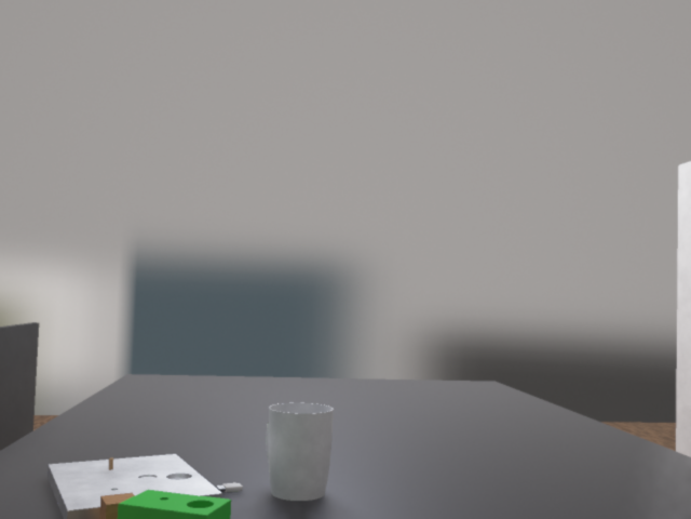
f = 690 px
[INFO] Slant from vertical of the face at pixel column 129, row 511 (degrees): 0
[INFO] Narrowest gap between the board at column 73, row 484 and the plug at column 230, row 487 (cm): 1.6
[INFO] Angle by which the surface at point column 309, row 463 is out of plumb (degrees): 4
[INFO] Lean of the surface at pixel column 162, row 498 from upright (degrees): 89
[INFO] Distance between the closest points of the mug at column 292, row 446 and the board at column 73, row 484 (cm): 7.4
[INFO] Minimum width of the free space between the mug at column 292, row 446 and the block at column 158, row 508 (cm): 15.5
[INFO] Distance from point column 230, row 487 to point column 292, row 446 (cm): 10.8
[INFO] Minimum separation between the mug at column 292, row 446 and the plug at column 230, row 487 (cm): 3.7
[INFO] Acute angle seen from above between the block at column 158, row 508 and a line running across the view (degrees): 16
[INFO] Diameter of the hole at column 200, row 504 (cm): 2.8
